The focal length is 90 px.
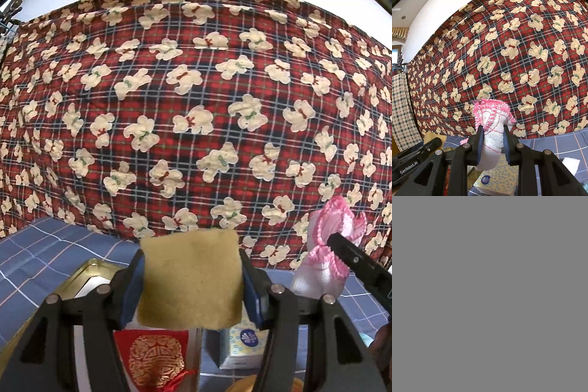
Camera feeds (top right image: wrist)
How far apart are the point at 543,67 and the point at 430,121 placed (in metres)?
0.90

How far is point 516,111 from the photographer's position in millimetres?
336

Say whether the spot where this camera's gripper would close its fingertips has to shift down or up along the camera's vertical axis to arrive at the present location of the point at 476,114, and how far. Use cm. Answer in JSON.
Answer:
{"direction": "up", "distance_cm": 2.2}

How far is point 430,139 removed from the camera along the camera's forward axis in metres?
0.14

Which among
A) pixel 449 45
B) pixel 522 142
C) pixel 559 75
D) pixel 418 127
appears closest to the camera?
pixel 559 75

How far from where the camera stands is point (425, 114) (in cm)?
71.1

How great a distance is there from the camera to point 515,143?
7.3cm

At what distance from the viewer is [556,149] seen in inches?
8.41

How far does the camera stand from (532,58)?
0.880 ft

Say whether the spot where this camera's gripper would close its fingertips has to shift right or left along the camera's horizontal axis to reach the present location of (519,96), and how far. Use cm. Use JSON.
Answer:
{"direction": "right", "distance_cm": 9.9}

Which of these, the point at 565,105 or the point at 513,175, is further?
the point at 565,105

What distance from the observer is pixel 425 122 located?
751mm

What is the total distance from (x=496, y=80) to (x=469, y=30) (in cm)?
29.1

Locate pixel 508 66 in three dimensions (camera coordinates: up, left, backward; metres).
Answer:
(0.108, -0.062, -0.303)

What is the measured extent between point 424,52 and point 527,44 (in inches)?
28.52

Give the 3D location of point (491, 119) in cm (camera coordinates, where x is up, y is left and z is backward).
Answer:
(-2.5, -0.2, -10.6)

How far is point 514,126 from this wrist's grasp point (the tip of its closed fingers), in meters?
0.26

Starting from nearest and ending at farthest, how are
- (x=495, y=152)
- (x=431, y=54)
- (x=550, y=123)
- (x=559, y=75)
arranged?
1. (x=495, y=152)
2. (x=559, y=75)
3. (x=550, y=123)
4. (x=431, y=54)

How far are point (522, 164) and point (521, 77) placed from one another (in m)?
0.29

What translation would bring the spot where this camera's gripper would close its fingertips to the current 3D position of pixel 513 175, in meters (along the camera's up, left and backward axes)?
(-0.123, -0.047, -0.016)

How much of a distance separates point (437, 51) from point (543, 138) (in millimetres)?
716

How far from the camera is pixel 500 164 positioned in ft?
0.63

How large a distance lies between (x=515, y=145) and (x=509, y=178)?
14.8 cm

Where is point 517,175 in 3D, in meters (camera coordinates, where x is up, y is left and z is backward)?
(-0.168, -0.059, -0.141)

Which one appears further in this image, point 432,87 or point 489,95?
point 432,87

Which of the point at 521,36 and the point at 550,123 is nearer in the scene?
the point at 521,36

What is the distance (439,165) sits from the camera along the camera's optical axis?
0.153ft
